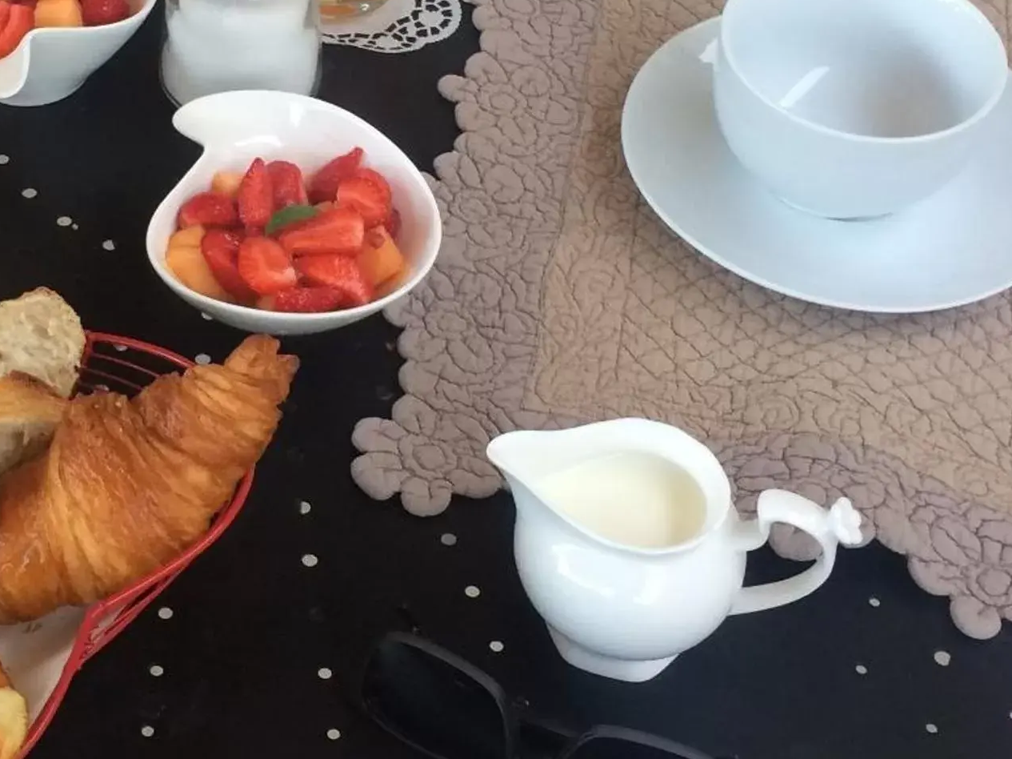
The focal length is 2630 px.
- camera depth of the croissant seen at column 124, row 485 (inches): 33.0
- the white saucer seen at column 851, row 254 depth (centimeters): 99.1
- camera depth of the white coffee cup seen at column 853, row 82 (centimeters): 103.7
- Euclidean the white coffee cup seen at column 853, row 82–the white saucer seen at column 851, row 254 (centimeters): 8.0
